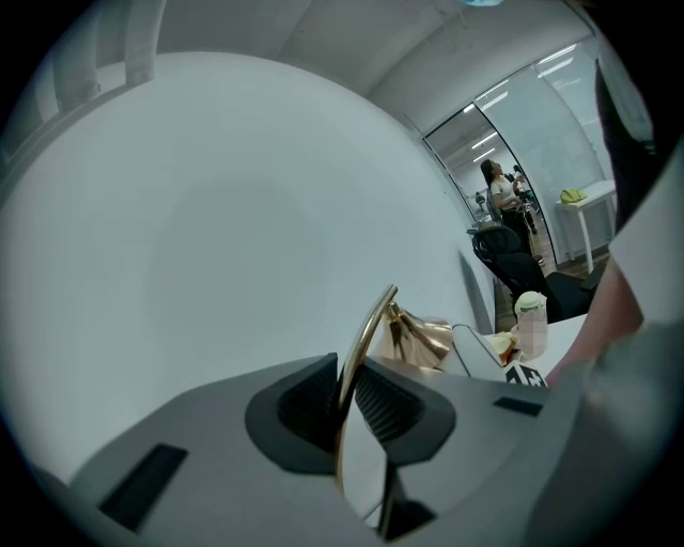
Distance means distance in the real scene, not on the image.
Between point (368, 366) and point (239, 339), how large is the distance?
0.161m

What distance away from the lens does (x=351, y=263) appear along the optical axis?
1.018ft

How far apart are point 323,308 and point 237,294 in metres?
0.125

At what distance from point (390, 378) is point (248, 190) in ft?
1.002

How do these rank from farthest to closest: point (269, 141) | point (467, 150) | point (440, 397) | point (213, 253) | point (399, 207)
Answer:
point (467, 150) > point (399, 207) > point (269, 141) > point (213, 253) > point (440, 397)

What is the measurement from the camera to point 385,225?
420 mm

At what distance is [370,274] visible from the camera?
0.331 metres

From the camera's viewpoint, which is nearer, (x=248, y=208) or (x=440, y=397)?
(x=440, y=397)

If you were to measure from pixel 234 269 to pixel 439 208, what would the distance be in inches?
41.47

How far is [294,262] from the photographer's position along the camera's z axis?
0.242 m

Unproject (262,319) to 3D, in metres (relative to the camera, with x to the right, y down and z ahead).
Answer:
(-0.104, 0.060, 0.192)

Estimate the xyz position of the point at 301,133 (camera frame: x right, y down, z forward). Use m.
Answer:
(-0.110, -0.379, 0.346)

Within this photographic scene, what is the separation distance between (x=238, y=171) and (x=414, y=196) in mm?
670

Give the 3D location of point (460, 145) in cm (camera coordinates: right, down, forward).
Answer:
(404.7, -442.5, 395.4)

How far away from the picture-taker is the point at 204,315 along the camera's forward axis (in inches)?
5.99

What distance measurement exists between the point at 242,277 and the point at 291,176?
0.222 m

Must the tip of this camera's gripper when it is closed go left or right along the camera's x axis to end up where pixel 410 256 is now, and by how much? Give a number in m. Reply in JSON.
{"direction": "right", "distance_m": 0.192}

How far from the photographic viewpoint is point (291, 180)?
28.4 centimetres

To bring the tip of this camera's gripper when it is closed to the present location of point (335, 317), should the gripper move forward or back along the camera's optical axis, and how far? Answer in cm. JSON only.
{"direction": "forward", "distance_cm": 14.5}

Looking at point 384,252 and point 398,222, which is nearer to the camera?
point 384,252

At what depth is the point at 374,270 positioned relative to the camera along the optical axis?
0.341m

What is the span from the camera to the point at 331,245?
29.6 centimetres

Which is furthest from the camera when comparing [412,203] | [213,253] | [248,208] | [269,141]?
[412,203]

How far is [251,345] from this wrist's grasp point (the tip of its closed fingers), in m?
0.141

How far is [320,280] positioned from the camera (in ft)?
0.851

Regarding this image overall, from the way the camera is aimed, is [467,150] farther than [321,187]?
Yes

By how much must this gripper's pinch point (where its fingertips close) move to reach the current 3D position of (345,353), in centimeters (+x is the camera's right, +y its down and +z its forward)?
(-0.3, 7.5, 13.5)
